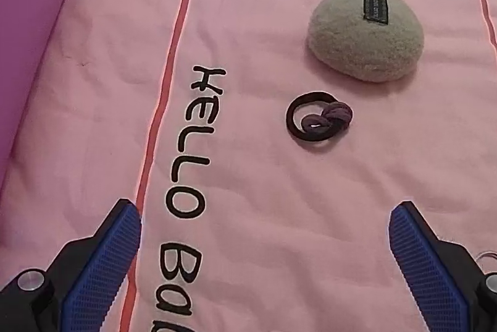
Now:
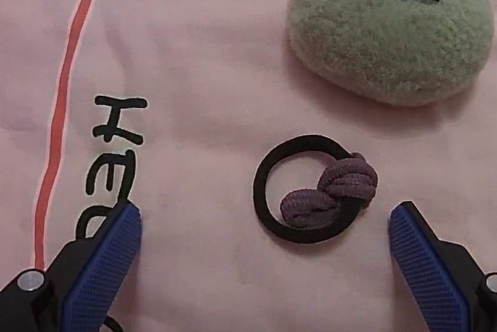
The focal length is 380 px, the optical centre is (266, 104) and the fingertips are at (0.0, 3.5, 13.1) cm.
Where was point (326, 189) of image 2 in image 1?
[325, 115]
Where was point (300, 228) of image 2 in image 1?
[311, 132]
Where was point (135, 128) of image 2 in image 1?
[218, 85]
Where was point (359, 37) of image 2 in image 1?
[345, 39]
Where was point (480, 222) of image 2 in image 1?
[413, 148]
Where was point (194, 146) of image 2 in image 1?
[252, 95]
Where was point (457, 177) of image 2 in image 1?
[398, 122]
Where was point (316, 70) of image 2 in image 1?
[322, 58]
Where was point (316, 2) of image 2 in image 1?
[324, 22]
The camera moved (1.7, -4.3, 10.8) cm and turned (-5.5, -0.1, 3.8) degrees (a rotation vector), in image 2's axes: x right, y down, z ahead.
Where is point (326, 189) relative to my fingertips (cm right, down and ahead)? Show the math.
Match in image 1: (325, 115)
Lens distortion: small
With the camera's turn undone = (325, 115) rotated by (5.5, 0.1, -3.8) degrees = (325, 75)
Shift in y = 75 - 189 = -114 px
Pixels from centre = 75 - 104 = -29 px
Depth = (focal length × move down - pixels from centre × move ahead) / shift = (380 × (-4.3) - (-29) × 10.8) / (-114) = (-1634 - (-313.2)) / (-114) = -1320.8 / (-114) = 11.6 cm
Right of the camera = (x - centre x) × depth / focal length = (326 - 266) × 11.6 / 380 = 1.8 cm
Down from the camera = (y - centre y) × depth / focal length = (189 - 104) × 11.6 / 380 = 2.6 cm
Offset = (right, down, depth) - fingertips = (1.8, 2.6, 11.6) - (0.0, 3.5, 13.1) = (1.8, -0.9, -1.5) cm
Would the fingertips close on that exact spot? maybe
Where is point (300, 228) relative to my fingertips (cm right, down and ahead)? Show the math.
Match in image 1: (311, 132)
Lens distortion: small
With the camera's turn undone = (311, 132) rotated by (5.5, 0.1, -3.8) degrees = (312, 92)
Shift in y = 92 - 228 = -136 px
Pixels from centre = 92 - 104 = -12 px
Depth = (focal length × move down - pixels from centre × move ahead) / shift = (380 × (-4.3) - (-12) × 10.8) / (-136) = (-1634 - (-129.6)) / (-136) = -1504.4 / (-136) = 11.1 cm
Right of the camera = (x - centre x) × depth / focal length = (300 - 266) × 11.1 / 380 = 1.0 cm
Down from the camera = (y - centre y) × depth / focal length = (228 - 104) × 11.1 / 380 = 3.6 cm
Offset = (right, down, depth) - fingertips = (1.0, 3.6, 11.1) - (0.0, 3.5, 13.1) = (1.0, 0.1, -2.0) cm
Would the fingertips close on that exact spot? yes
